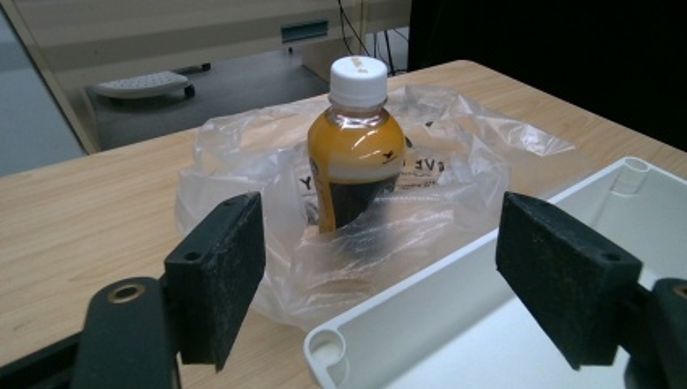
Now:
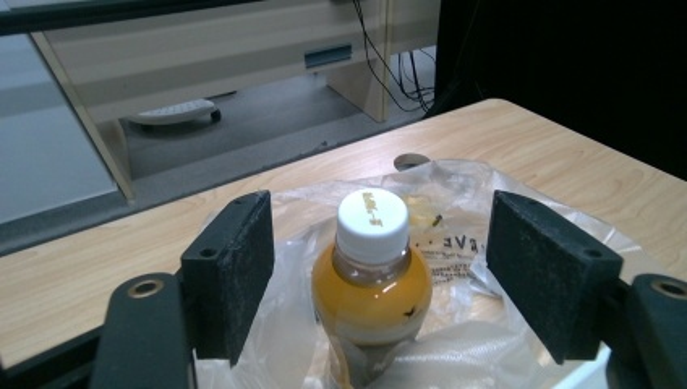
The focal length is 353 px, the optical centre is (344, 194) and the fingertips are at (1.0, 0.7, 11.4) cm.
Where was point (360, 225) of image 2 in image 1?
[350, 72]
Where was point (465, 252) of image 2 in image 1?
[434, 173]
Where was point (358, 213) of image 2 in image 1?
[348, 67]
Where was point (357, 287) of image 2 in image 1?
[346, 132]
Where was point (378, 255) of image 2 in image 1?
[364, 97]
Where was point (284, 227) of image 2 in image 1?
[275, 141]
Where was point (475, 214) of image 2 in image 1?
[443, 141]
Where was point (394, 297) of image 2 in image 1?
[376, 139]
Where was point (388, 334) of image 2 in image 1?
[371, 172]
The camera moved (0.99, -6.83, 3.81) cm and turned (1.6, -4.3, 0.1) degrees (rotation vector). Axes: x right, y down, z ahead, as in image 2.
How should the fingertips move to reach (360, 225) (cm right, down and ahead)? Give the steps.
In image 1: (350, 72)
Lens distortion: small
Without the rotation = (350, 72) rotated by (-1.6, 4.3, -0.1) degrees = (376, 82)
Disparity in y = 82 - 225 = -143 px
Pixels from centre = 82 - 194 = -112 px
Depth = (focal length · move down - pixels from centre · move ahead) / disparity = (353 · (-6.83) - (-112) · 3.81) / (-143) = (-2410.99 - (-426.72)) / (-143) = -1984.27 / (-143) = 13.9 cm
Right of the camera = (x - centre x) · depth / focal length = (360 - 344) · 13.9 / 353 = 0.6 cm
Down from the camera = (y - centre y) · depth / focal length = (225 - 194) · 13.9 / 353 = 1.2 cm
From the fingertips = (right, down, depth) - fingertips = (0.6, 1.2, 13.9) - (1.0, 0.7, 11.4) = (-0.4, 0.5, 2.5) cm
Between the fingers? no
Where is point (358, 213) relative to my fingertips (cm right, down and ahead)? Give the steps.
In image 1: (348, 67)
Lens distortion: small
Without the rotation = (348, 67) rotated by (-1.6, 4.3, -0.1) degrees = (374, 78)
Disparity in y = 78 - 213 = -135 px
Pixels from centre = 78 - 194 = -116 px
Depth = (focal length · move down - pixels from centre · move ahead) / disparity = (353 · (-6.83) - (-116) · 3.81) / (-135) = (-2410.99 - (-441.96)) / (-135) = -1969.03 / (-135) = 14.6 cm
Right of the camera = (x - centre x) · depth / focal length = (358 - 344) · 14.6 / 353 = 0.6 cm
Down from the camera = (y - centre y) · depth / focal length = (213 - 194) · 14.6 / 353 = 0.8 cm
From the fingertips = (right, down, depth) - fingertips = (0.6, 0.8, 14.6) - (1.0, 0.7, 11.4) = (-0.4, 0.1, 3.2) cm
Between the fingers? no
